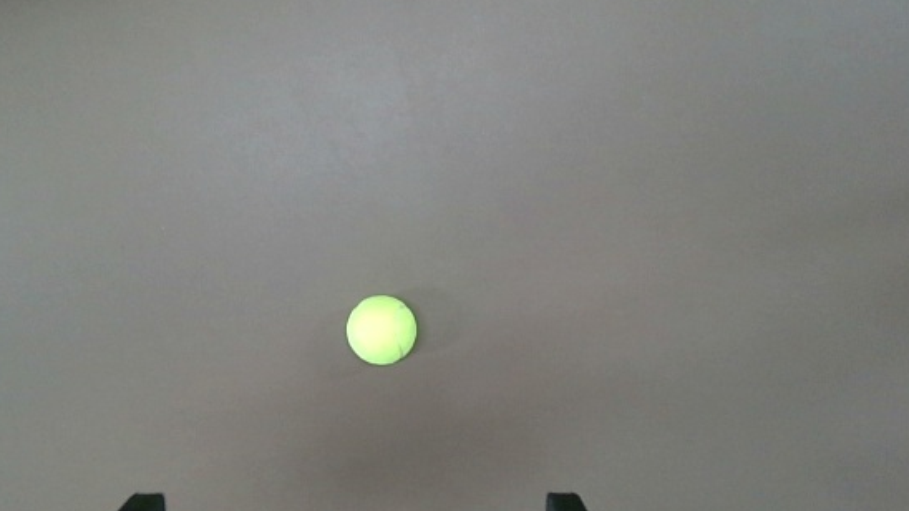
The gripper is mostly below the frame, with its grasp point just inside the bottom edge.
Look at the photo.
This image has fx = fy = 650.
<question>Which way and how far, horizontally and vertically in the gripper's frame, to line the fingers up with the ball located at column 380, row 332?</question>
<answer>left: 0.7 cm, down: 4.2 cm</answer>
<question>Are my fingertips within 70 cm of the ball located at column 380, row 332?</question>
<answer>yep</answer>
